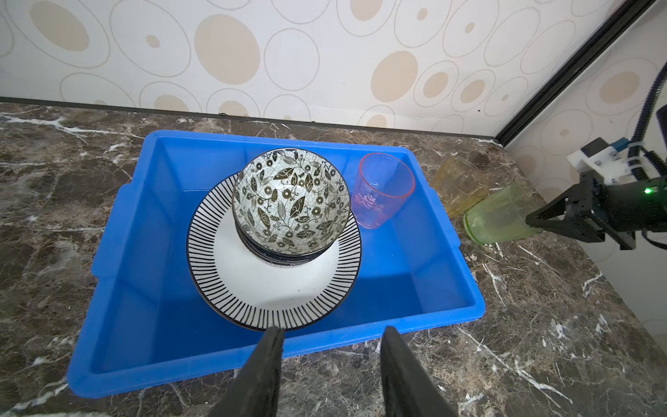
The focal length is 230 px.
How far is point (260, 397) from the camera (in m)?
0.067
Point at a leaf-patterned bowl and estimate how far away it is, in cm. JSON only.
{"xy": [290, 204], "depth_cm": 28.4}
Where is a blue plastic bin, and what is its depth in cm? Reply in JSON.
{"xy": [154, 337], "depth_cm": 24.6}
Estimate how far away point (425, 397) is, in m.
0.062
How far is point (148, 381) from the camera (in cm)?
16.1
